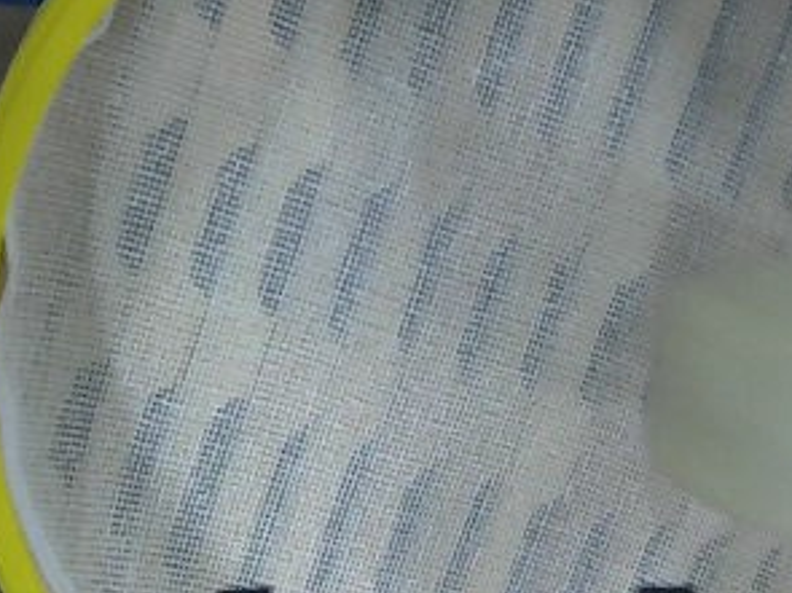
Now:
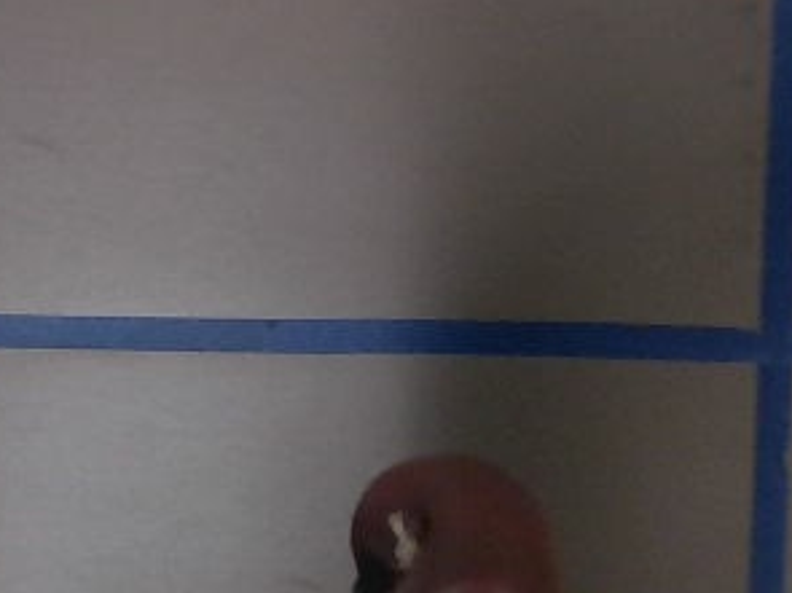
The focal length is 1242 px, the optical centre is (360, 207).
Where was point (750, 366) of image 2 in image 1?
out of view
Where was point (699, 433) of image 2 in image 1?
out of view
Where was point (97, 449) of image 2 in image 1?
out of view
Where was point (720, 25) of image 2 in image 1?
out of view
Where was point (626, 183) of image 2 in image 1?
out of view
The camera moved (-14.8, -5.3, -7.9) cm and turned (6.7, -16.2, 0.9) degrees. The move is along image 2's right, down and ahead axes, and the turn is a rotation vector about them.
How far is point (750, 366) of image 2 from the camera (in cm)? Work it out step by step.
Same point in image 1: out of view, so can't triangulate
Estimated depth ≈ 34.6 cm
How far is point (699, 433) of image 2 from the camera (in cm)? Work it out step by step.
Same point in image 1: out of view, so can't triangulate
Estimated depth ≈ 34.9 cm
